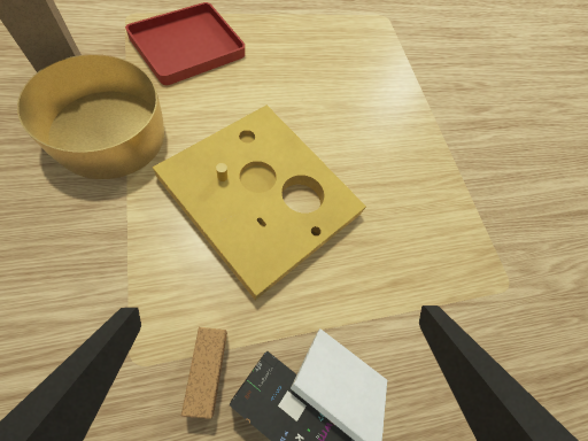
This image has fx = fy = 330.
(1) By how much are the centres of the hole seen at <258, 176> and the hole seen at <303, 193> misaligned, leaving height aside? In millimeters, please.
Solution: 48 mm
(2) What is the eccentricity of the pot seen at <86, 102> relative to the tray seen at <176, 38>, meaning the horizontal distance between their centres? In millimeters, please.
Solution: 159 mm
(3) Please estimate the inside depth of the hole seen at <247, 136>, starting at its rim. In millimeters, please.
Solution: 8 mm
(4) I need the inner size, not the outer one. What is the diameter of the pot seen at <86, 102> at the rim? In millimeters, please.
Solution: 114 mm
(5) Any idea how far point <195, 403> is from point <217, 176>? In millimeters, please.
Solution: 192 mm
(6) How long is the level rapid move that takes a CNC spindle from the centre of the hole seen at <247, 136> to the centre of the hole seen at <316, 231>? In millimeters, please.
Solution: 126 mm
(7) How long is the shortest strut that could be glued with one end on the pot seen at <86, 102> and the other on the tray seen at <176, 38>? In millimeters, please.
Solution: 31 mm
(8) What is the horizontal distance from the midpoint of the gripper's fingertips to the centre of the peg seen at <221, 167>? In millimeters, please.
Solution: 162 mm
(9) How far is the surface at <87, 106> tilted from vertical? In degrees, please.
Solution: 90°
